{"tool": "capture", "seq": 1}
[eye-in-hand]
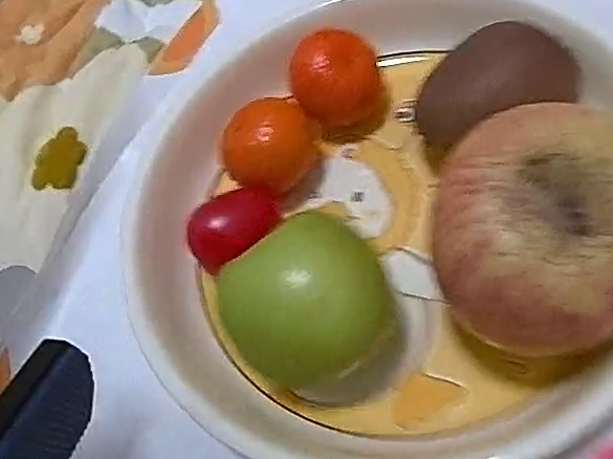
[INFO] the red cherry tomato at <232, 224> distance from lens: 0.22 meters
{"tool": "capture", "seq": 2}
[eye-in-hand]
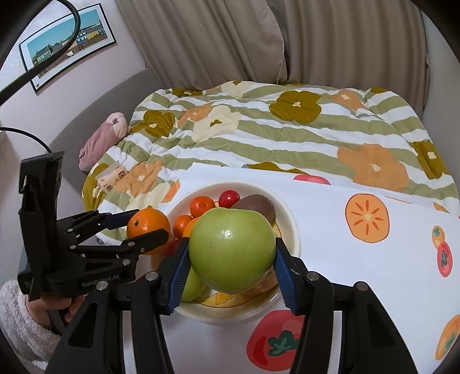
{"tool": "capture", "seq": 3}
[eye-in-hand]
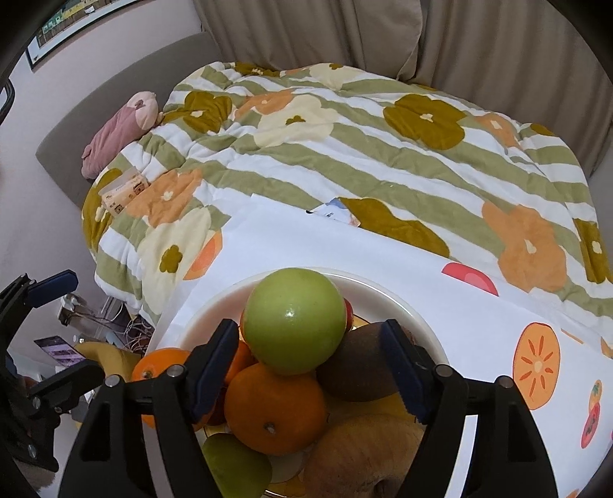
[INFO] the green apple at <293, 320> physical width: 0.05 meters
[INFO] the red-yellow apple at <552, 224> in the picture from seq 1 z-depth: 0.15 meters
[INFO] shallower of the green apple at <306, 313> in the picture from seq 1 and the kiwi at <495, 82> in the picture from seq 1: The green apple
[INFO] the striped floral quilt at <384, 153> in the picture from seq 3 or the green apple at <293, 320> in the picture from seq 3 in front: The green apple
